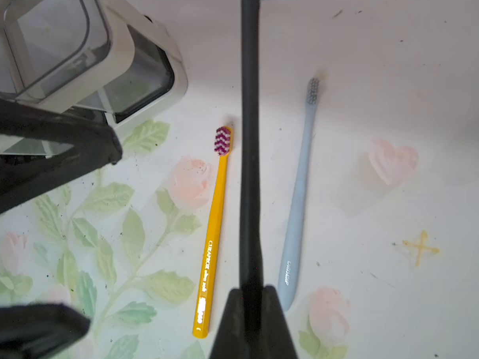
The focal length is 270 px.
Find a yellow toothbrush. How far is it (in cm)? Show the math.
Location: (223, 139)
Opposite edges: (199, 338), (224, 126)
Size in the image = sqrt((224 - 199)**2 + (338 - 126)**2) = 213 px
Actual size ~ 17.7 cm
Depth = focal length * actual size / size in the image = 270 * 17.7 / 213 = 22.4 cm
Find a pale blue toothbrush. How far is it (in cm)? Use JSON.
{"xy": [292, 249], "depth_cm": 22.9}
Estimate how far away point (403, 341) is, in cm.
21.1
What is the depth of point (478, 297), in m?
0.20
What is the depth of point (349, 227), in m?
0.22
